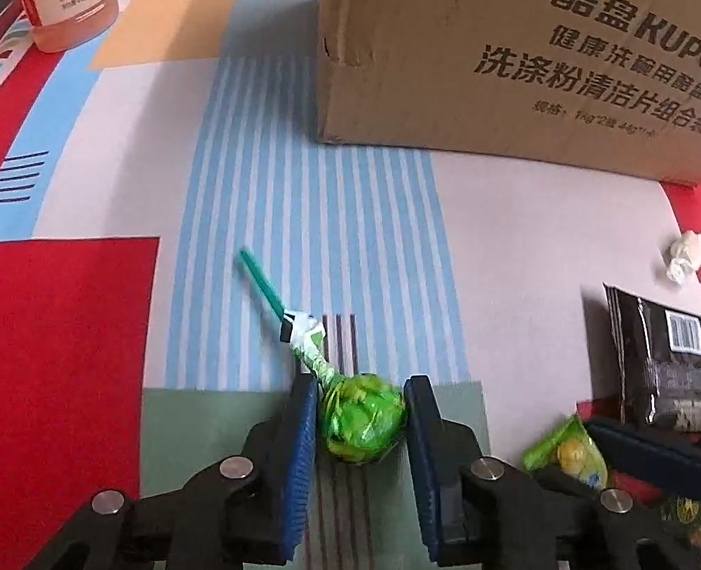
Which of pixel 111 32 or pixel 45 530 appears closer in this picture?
pixel 45 530

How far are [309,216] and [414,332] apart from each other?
5.7 cm

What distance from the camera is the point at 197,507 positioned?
6.9 centimetres

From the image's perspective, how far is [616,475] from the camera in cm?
12.4

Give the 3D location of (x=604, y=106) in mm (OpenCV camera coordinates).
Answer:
(105, -74, 146)

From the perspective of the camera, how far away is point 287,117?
179 millimetres

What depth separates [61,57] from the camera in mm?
192

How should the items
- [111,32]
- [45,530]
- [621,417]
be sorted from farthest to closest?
[111,32] → [621,417] → [45,530]

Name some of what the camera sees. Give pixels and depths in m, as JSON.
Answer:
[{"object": "large cardboard box", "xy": [541, 12], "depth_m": 0.108}, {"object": "packet", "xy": [568, 446], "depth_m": 0.118}, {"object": "green-wrapped lollipop", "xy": [361, 418], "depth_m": 0.109}]

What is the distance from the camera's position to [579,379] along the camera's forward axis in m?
0.14

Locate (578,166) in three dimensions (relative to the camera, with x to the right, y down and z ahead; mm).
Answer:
(114, -59, 188)

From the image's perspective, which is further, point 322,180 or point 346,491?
point 322,180

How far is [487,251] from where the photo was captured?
0.16m

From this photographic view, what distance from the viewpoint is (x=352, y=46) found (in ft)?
0.41

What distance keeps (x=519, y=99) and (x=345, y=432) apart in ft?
0.44

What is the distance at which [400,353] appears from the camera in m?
0.14

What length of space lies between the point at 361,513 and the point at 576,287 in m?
0.12

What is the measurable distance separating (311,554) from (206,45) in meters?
0.24
